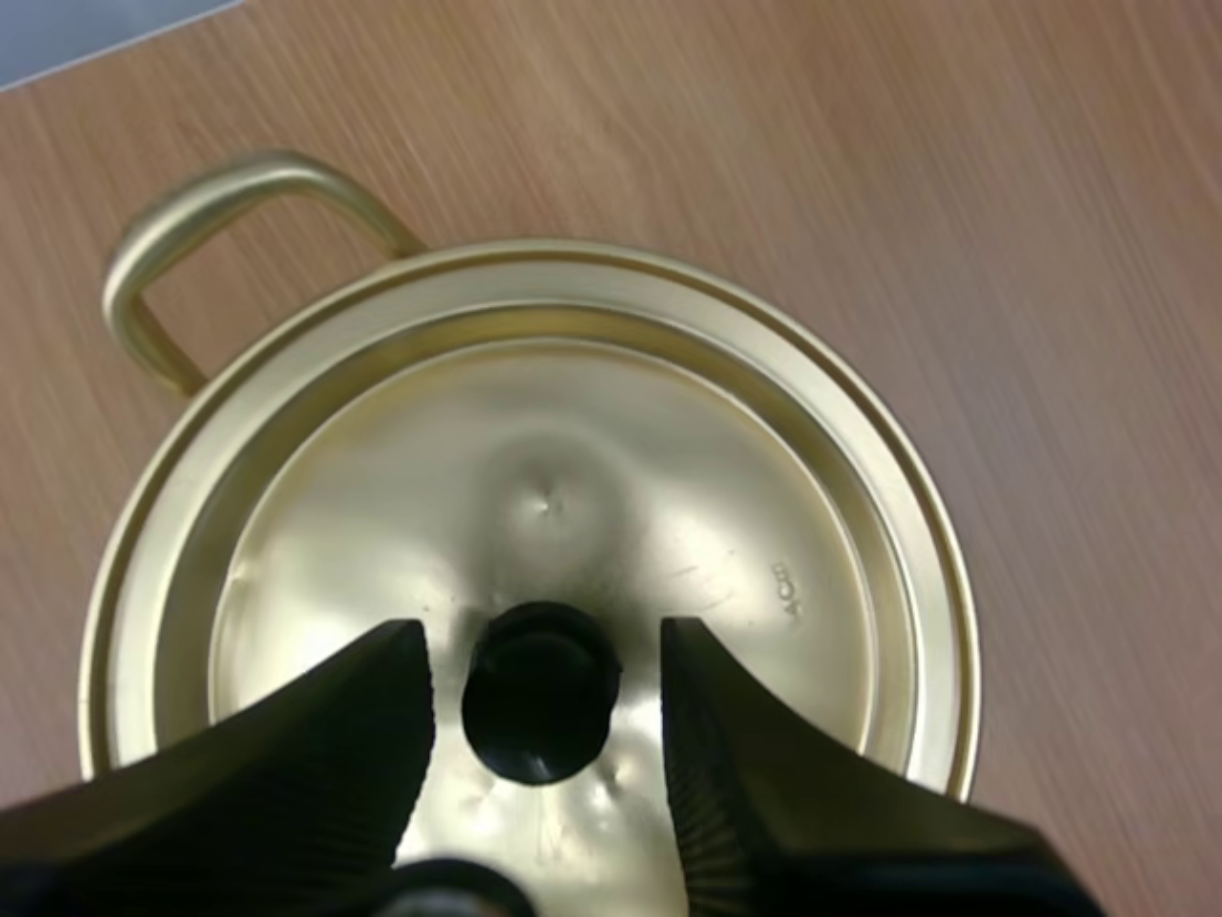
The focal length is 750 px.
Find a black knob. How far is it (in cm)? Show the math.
Position in the image: (539, 698)
Edges: (469, 676), (612, 710)
Span in the image = √((612 - 469)² + (710 - 676)²) = 147 px
Real span ≈ 2.5 cm
Depth = focal length · real span / span in the image = 750 · 2.5 / 147 = 12.8 cm
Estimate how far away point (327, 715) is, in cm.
8.7
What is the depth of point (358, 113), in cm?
25.3
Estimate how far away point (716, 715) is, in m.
0.083
